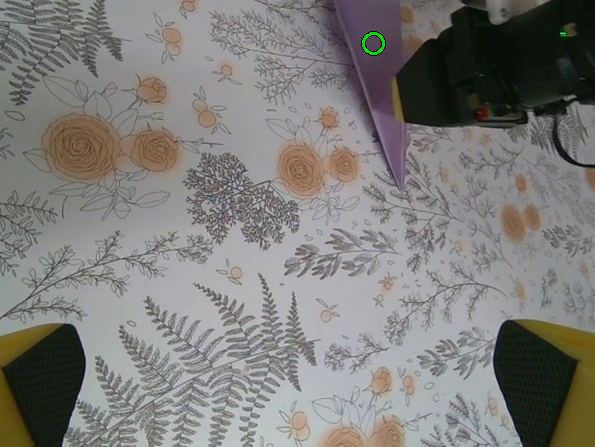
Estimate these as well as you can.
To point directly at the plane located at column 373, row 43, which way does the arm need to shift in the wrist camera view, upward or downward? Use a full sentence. Per the wrist feed, pointing the jaws at the plane located at column 373, row 43 needs a move up.
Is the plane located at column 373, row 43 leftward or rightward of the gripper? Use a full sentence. To reach the plane located at column 373, row 43, the hand has to go right.
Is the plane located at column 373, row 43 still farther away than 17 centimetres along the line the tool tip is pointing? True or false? True.
